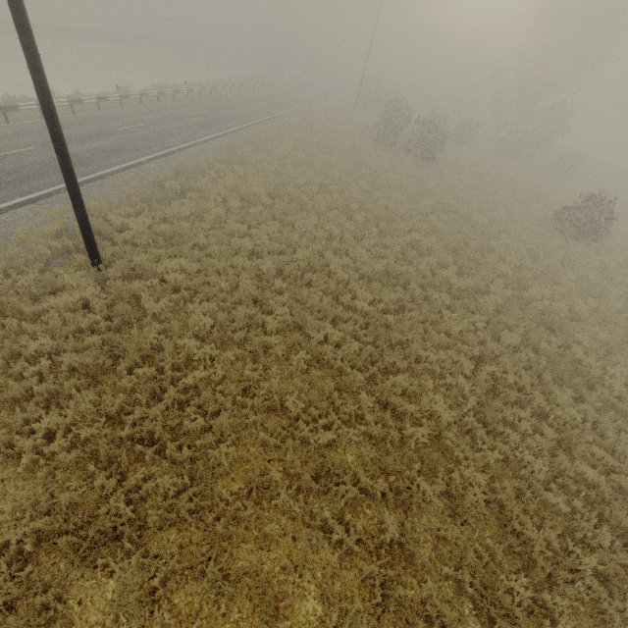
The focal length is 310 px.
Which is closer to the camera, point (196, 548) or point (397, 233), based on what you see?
point (196, 548)

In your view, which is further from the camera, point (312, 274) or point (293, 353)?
point (312, 274)

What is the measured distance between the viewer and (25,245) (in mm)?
9742

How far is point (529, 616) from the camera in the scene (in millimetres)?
5336

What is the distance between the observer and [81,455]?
5.52 metres

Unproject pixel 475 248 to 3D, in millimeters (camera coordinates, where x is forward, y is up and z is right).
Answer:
(15484, 3218, 7960)

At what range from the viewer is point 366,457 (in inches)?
264

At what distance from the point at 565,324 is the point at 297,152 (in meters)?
19.1

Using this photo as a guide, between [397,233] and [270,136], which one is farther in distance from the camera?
[270,136]

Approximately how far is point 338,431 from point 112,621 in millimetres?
4475

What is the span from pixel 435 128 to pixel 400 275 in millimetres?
19247

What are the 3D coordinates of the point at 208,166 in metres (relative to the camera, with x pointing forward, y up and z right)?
(16.55, 7.78, -5.56)

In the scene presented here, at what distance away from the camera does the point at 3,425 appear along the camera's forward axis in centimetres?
606

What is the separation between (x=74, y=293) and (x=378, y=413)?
26.7 ft

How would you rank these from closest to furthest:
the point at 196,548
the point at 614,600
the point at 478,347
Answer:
1. the point at 196,548
2. the point at 614,600
3. the point at 478,347

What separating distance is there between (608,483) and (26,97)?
33148 millimetres

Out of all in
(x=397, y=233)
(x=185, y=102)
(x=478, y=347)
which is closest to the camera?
(x=478, y=347)

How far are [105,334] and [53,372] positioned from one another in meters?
1.26

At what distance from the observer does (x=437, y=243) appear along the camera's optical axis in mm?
15031

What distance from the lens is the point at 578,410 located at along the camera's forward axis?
8.77 m
